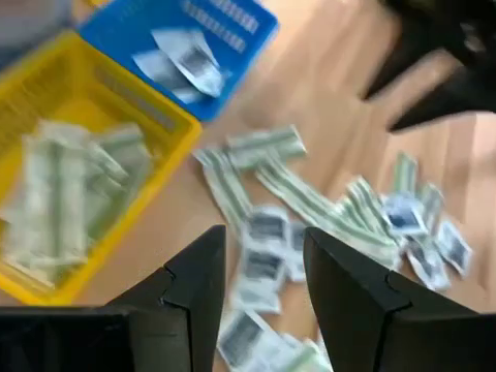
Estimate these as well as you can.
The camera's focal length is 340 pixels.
Question: The green-and-white strip at (405,164) or the blue bin at (238,25) — which is the hand nearer to?
Answer: closer: the blue bin

